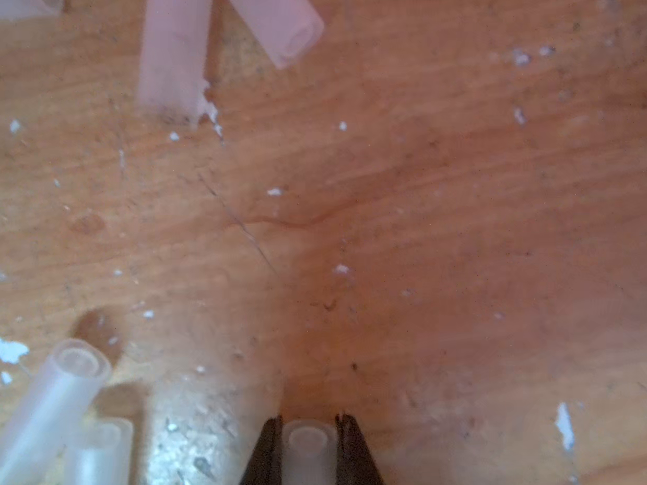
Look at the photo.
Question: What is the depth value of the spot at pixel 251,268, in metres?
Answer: It's roughly 0.098 m from the lens.

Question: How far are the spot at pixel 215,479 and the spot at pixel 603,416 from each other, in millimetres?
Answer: ~110 mm

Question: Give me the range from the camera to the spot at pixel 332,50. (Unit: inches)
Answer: The depth is 3.7 in.

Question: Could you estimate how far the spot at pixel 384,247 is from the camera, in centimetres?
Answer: Looks like 9.8 cm.

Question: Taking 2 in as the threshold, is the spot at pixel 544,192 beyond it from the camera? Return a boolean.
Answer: True

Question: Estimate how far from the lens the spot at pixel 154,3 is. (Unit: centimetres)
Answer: Maybe 8.5 cm.

